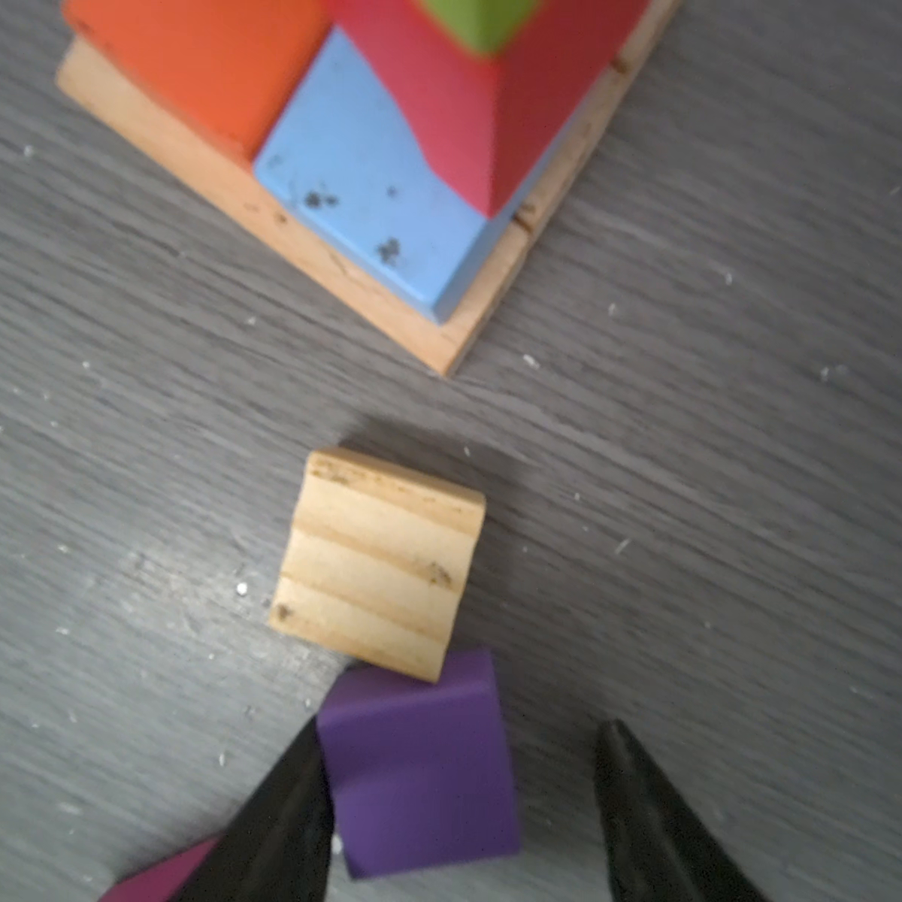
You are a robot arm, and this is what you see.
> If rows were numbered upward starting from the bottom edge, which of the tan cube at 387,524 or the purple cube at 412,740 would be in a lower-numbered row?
the purple cube
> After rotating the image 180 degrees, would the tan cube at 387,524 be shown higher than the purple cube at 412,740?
no
